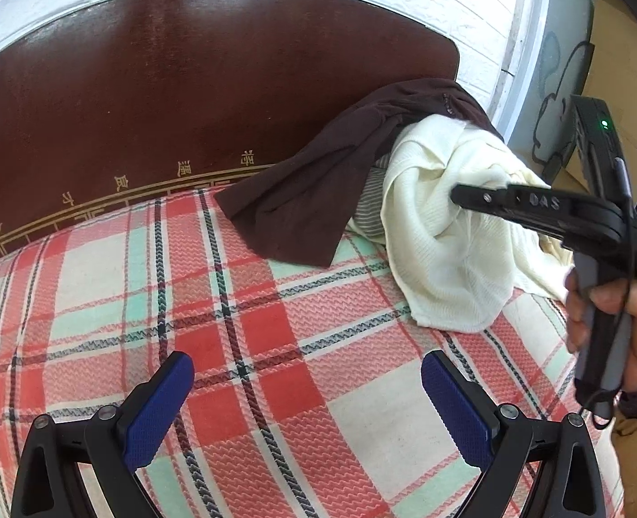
I'm trying to figure out if the plaid bedcover located at [262, 317] or the spot at [377, 267] is closer to the camera. Which? If something is missing from the image, reply 'N/A'.
the plaid bedcover located at [262, 317]
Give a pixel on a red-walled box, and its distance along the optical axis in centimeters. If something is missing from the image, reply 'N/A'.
N/A
